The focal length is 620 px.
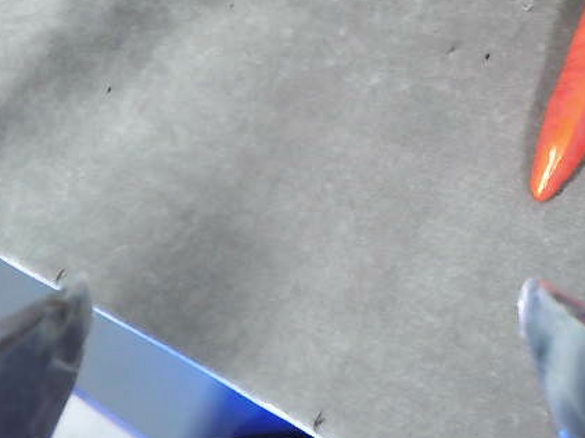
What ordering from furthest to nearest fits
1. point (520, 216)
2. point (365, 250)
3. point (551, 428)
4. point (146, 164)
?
point (146, 164) → point (365, 250) → point (520, 216) → point (551, 428)

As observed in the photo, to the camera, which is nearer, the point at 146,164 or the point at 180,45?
the point at 146,164

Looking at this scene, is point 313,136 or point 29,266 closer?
point 313,136

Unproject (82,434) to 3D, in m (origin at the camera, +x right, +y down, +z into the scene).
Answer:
(-0.122, 0.125, 0.380)

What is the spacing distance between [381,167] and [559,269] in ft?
0.396

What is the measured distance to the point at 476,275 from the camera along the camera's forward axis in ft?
1.133

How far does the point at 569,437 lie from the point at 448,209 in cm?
25.7

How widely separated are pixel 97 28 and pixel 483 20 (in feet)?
1.094

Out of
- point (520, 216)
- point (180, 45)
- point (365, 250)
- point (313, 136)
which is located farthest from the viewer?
point (180, 45)

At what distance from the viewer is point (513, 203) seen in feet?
1.158

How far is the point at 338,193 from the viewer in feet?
1.299

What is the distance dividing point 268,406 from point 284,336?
4.0cm

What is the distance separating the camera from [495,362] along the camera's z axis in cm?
32.5

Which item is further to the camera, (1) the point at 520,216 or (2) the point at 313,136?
(2) the point at 313,136

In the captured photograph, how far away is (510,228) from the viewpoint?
34.8 centimetres

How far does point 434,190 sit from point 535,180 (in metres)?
0.058

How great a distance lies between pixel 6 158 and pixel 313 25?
276 millimetres

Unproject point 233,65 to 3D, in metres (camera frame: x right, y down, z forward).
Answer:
(-0.045, -0.117, 0.472)

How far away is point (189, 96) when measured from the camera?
476mm

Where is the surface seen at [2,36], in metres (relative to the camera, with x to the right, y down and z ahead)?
(-0.276, -0.174, 0.595)

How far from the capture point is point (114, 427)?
374 millimetres

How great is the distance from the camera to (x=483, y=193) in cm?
36.2

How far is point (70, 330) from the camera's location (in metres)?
0.120
